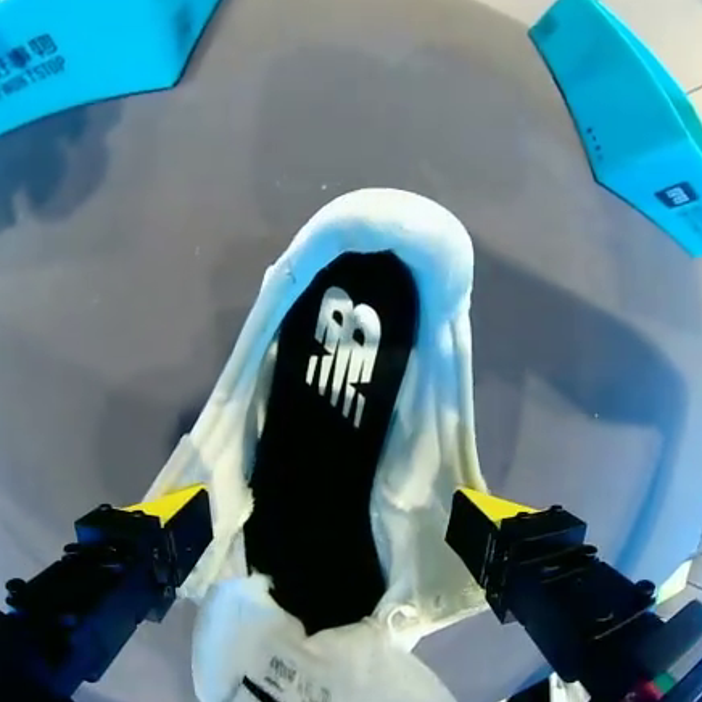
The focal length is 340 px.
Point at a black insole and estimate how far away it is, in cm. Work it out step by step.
Pixel: (334, 458)
Endpoints: (261, 431), (383, 447)
Size in pixels = √((383 - 261)² + (447 - 431)²) = 123 px
Actual size ≈ 5.6 cm
Distance from the camera = focal length · actual size / size in pixels = 340 · 5.6 / 123 = 15.5 cm
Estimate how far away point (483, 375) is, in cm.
21.0
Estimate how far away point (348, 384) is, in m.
0.15
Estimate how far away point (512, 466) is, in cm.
21.7
